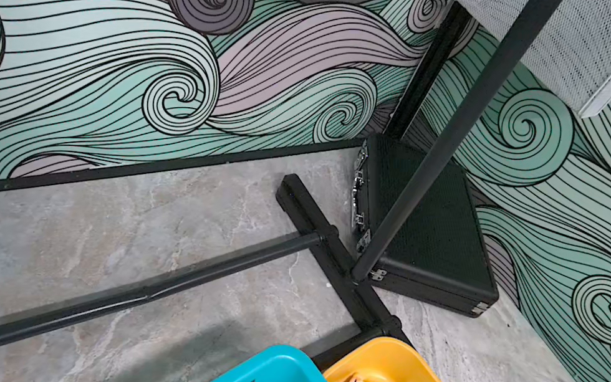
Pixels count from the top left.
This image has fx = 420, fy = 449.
If you measured straight from point (471, 265) to point (28, 237) with a ruler, what would you get in cm? Reply in plain English. Looks like 59.5 centimetres.
Of the two, point (517, 346) and point (28, 237), which one is farther back? Reply in plain English. Point (517, 346), by depth.
Distance of point (250, 235) from the lens in cm? Reply in plain English. Close to 60.9 centimetres.
If I'm looking through this camera, how far away is point (67, 247) in cm? Reply in plain English. That's 50.6 centimetres.
Work out how far point (504, 301) is from the camera's viewpoint. (Unit: cm) Reply in plain English. 69.0 centimetres.
Range to point (479, 161) in cm? Reply in plain English. 79.8 centimetres.
Length of the straight line joining point (504, 301) and point (479, 161) in cm? Reply in plain English. My estimate is 25.1 centimetres.
Is the separation between point (471, 265) and the camera under 40 centimetres? nope
